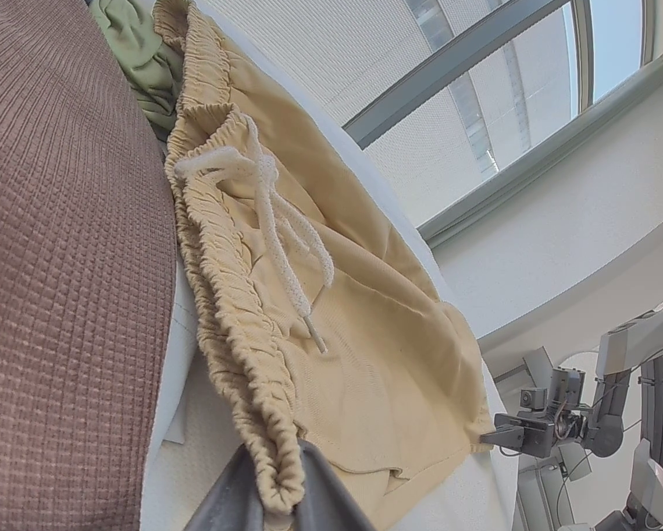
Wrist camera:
Between pixel (418, 469) and pixel (371, 281), how far is it?
(A) 592mm
(B) 293mm
(C) 145mm
C
Range to pixel (379, 386)?
(A) 79mm
(B) 124mm
(C) 195mm
C
Tell me how far into the scene pixel (418, 469) sits, measured from the camera.
(A) 89mm
(B) 192mm
B
For this image, is pixel (307, 64) less than 2000mm away from the camera?
(A) No
(B) Yes
B
Depth-wise, which is further back, pixel (382, 166) or pixel (323, 162)?
(A) pixel (323, 162)
(B) pixel (382, 166)
B
Pixel (527, 318) is how far from pixel (323, 162)?
(A) 1307mm
(B) 3878mm
(C) 2251mm
C
